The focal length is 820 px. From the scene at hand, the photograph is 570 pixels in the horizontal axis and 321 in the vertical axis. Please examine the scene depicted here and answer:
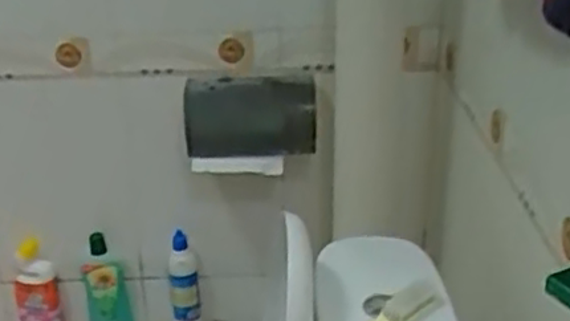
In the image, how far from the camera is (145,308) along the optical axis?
5.348 feet

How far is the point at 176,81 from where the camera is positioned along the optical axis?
4.557 feet

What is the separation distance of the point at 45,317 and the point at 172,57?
63.7 cm

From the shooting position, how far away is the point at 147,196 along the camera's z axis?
5.000 ft

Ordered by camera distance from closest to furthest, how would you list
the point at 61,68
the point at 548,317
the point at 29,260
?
1. the point at 548,317
2. the point at 61,68
3. the point at 29,260

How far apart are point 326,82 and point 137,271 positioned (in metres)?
0.523

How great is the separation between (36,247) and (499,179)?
917mm

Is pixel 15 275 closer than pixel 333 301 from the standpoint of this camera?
No

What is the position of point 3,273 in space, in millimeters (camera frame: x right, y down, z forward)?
(-560, 225, 1600)

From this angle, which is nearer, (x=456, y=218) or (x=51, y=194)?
(x=456, y=218)

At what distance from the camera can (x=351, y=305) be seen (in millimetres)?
1041

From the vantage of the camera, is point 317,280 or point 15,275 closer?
point 317,280

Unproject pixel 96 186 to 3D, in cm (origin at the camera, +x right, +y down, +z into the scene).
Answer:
(-36.0, 4.9, 154.9)

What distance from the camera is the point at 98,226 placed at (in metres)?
1.574

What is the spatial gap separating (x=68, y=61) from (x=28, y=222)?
34.8 centimetres

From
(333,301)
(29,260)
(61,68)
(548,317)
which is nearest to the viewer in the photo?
(333,301)

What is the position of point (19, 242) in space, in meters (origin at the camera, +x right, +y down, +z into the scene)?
(-0.521, 0.160, 1.583)

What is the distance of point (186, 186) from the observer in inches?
58.37

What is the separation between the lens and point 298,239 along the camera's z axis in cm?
103.6

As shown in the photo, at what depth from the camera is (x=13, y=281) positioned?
1612mm

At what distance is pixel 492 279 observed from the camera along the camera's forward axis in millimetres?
1307

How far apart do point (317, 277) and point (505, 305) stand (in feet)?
1.321

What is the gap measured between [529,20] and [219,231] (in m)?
0.836
